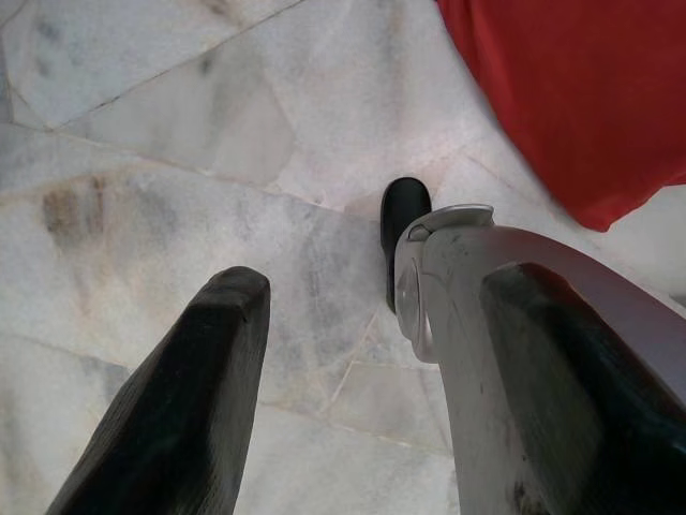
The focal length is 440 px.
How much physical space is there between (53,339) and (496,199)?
2.250 ft

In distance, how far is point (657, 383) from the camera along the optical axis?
0.060 m

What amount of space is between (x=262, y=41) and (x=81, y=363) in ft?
1.786

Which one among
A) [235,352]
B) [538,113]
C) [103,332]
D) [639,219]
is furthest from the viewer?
[103,332]

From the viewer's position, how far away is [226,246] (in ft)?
2.033

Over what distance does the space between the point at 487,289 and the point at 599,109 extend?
44.0 cm

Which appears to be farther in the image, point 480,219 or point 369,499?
point 369,499

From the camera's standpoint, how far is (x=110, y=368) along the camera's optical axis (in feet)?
2.171

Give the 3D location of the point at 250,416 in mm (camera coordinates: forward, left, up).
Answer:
(83, 18, -31)

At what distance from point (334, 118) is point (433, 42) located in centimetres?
16.2

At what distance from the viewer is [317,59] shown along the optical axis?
579 millimetres

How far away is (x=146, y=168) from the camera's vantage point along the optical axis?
0.609 m

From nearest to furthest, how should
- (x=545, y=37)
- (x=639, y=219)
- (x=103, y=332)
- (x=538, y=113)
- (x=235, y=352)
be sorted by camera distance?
(x=235, y=352), (x=545, y=37), (x=538, y=113), (x=639, y=219), (x=103, y=332)

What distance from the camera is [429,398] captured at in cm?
63.0

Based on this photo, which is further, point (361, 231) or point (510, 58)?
point (361, 231)

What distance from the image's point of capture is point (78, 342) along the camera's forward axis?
65.8 cm

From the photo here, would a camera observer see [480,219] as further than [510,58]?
No

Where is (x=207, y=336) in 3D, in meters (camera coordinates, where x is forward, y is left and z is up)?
(0.067, 0.021, -0.012)

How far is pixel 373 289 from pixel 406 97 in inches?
10.42

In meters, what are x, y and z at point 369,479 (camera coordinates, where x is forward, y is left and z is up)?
(0.659, -0.037, -0.340)

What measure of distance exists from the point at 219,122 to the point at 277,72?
0.104 meters

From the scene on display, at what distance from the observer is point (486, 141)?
22.83 inches

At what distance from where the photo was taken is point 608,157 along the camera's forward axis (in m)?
0.464
